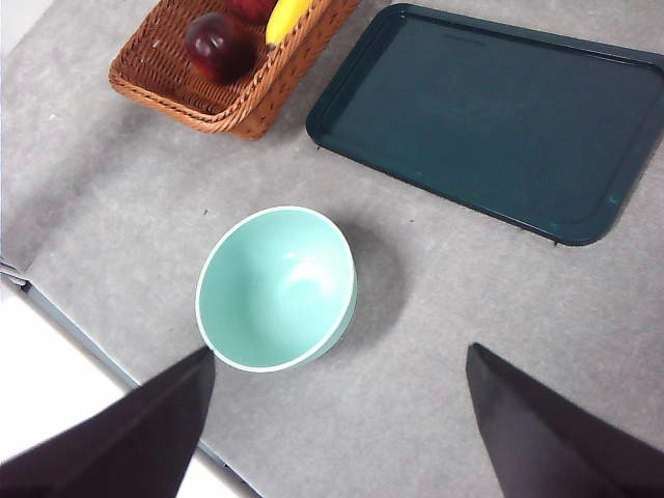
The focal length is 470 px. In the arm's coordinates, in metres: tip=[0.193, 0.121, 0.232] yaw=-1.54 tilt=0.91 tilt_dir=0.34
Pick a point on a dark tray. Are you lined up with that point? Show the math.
Dark tray: at (488, 115)
Where the gripper would land if it went straight down: (458, 438)
Offset right in the picture ~ 0.051 m
Offset up in the picture ~ 0.237 m
Picture right, in the arm's axes = (cos(yaw), sin(yaw)) = (cos(-1.54), sin(-1.54)) = (0.031, -1.000)
Picture up, in the arm's axes = (-sin(yaw), cos(yaw)) = (1.000, 0.031)
Move = offset right * picture right + offset up * picture up = 0.051 * (0.031, -1.000) + 0.237 * (1.000, 0.031) = (0.239, -0.044) m
Goal = tip + move = (0.193, 0.121) + (0.239, -0.044) = (0.432, 0.077) m
Length of the move = sqrt(0.239**2 + (-0.044)**2) = 0.243 m
Lined up (within 0.02 m)? 0.243 >= 0.02, so no
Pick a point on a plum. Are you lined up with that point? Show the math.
Plum: at (219, 47)
Where the gripper would land if it went straight down: (458, 438)
Offset right in the picture ~ -0.174 m
Offset up in the picture ~ 0.339 m
Picture right, in the arm's axes = (cos(yaw), sin(yaw)) = (cos(-1.54), sin(-1.54)) = (0.031, -1.000)
Picture up, in the arm's axes = (-sin(yaw), cos(yaw)) = (1.000, 0.031)
Move = offset right * picture right + offset up * picture up = -0.174 * (0.031, -1.000) + 0.339 * (1.000, 0.031) = (0.334, 0.185) m
Goal = tip + move = (0.193, 0.121) + (0.334, 0.185) = (0.527, 0.306) m
Length of the move = sqrt(0.334**2 + 0.185**2) = 0.382 m
Lined up (within 0.02 m)? 0.382 >= 0.02, so no
